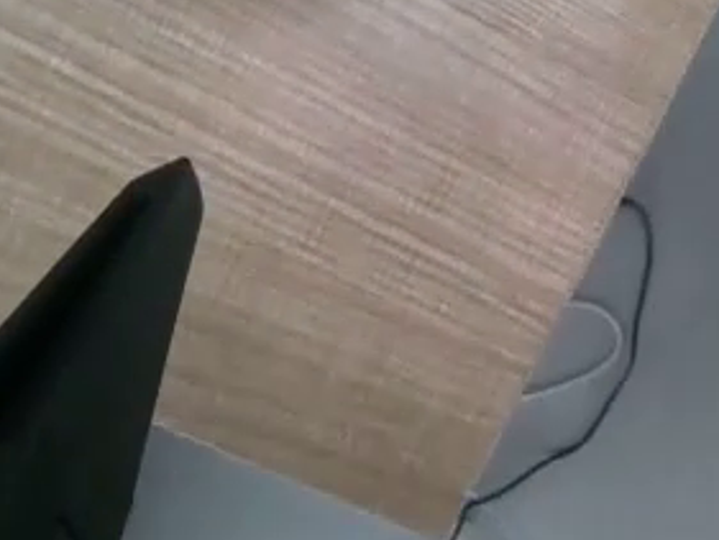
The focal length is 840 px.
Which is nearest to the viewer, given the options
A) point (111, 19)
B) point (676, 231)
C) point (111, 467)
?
point (111, 467)

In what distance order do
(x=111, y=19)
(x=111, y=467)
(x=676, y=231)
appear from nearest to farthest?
(x=111, y=467) → (x=111, y=19) → (x=676, y=231)

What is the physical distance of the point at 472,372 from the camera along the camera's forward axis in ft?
0.824

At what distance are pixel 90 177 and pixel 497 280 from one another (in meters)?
0.117

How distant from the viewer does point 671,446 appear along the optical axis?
3.435 ft

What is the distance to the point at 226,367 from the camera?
0.242 metres

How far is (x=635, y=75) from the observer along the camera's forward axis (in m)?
0.240

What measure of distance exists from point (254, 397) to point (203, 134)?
7.5 cm

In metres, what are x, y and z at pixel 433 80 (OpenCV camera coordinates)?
(0.021, -0.054, 0.233)

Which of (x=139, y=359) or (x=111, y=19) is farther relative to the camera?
(x=111, y=19)

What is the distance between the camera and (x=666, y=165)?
999 millimetres

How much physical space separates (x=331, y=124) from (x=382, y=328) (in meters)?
0.061

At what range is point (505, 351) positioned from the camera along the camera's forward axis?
9.93 inches

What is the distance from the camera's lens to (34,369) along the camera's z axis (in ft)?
0.289

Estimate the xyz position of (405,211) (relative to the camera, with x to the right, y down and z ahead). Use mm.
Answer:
(14, -17, 239)

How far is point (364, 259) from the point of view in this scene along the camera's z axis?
0.789 feet

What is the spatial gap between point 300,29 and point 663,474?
3.208ft

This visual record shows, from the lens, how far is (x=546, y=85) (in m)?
0.237

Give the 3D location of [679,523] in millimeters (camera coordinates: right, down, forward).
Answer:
(418, 331, 1064)

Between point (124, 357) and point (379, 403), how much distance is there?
0.507 feet

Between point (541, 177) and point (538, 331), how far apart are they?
0.047 metres

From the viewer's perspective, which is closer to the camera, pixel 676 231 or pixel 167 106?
pixel 167 106

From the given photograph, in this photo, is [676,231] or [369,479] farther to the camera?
[676,231]
